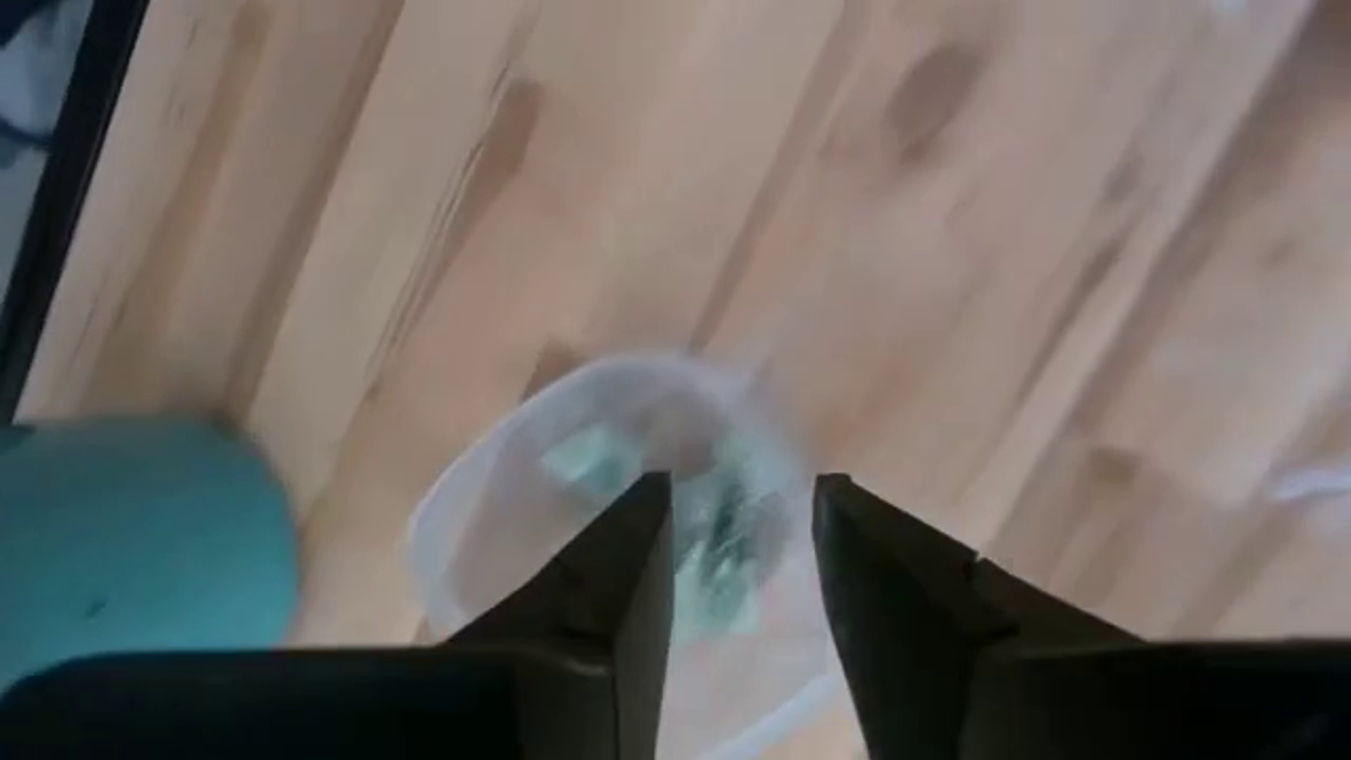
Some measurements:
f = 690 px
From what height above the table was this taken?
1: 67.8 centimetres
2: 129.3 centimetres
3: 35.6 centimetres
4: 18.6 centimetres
4
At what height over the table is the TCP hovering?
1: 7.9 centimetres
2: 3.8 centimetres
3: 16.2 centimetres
1
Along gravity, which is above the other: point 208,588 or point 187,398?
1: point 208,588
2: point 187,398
1
